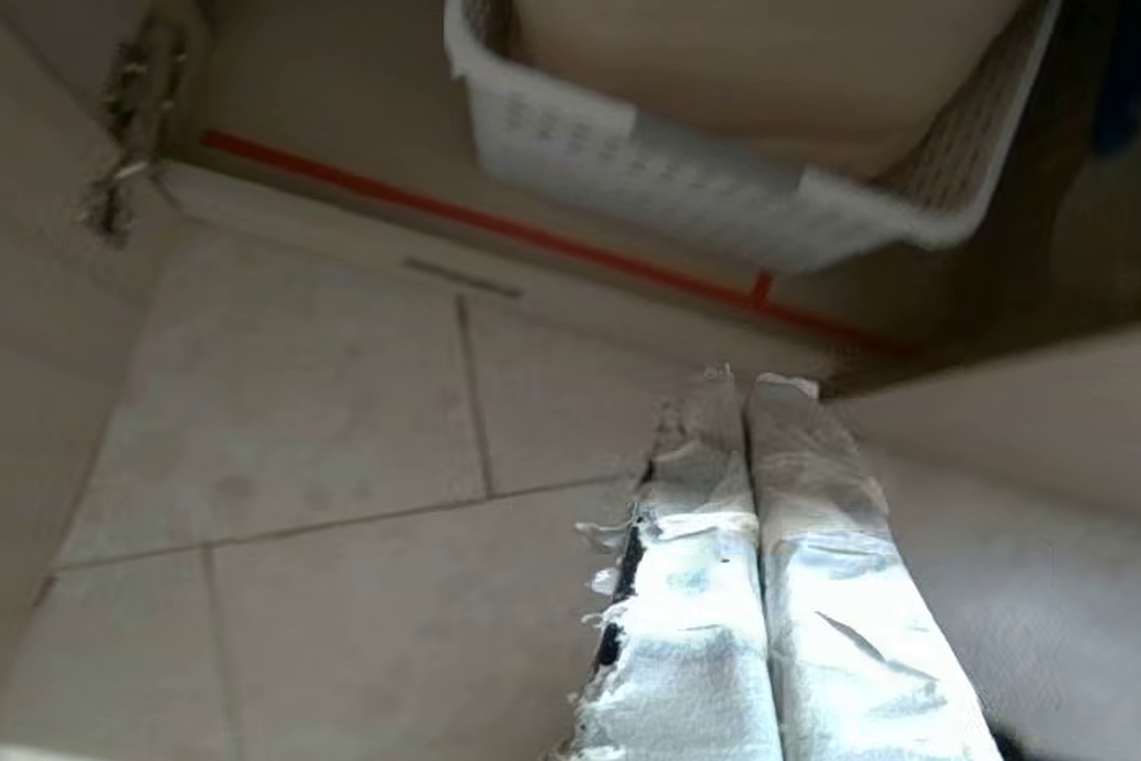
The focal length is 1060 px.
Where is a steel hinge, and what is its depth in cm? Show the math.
Pixel: (150, 62)
Opposite edges: (99, 234), (162, 20)
Span in pixels = √((162 − 99)² + (234 − 20)²) = 223 px
Actual span ≈ 10.7 cm
Distance = focal length × actual span ÷ span in pixels = 1060 × 10.7 ÷ 223 = 50.9 cm
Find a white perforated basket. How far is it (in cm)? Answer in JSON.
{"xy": [568, 140], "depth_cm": 49.3}
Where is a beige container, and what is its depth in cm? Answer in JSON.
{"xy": [771, 5], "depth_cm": 39.8}
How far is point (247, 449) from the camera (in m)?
0.679
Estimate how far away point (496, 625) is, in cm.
71.0
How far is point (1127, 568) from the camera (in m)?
0.801
